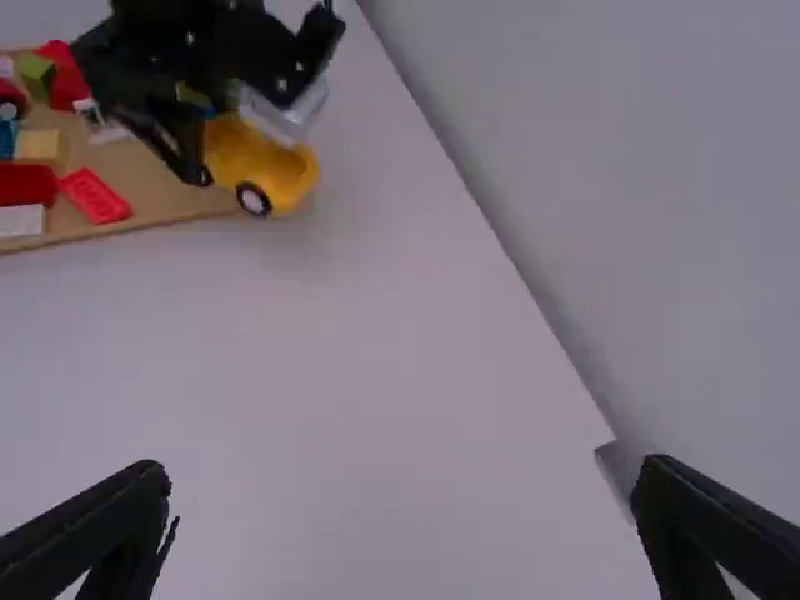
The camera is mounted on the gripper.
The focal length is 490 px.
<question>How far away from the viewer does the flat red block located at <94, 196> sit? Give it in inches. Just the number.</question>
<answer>17.0</answer>
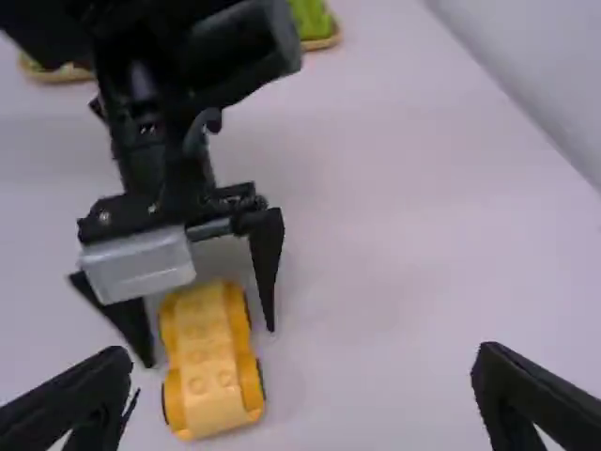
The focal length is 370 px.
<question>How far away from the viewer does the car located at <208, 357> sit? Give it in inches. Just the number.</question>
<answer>8.6</answer>
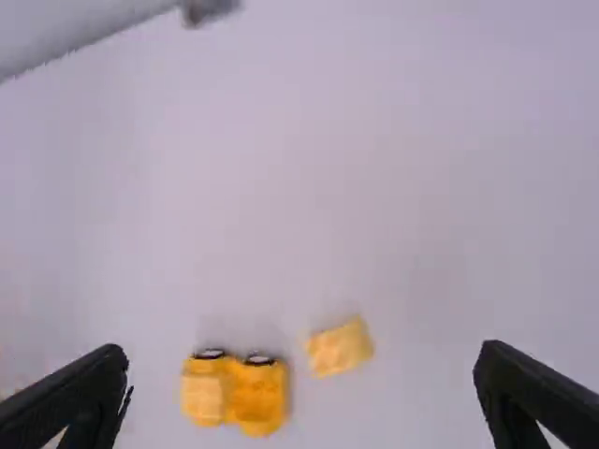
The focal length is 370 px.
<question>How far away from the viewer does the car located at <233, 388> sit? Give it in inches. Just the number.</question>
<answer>11.9</answer>
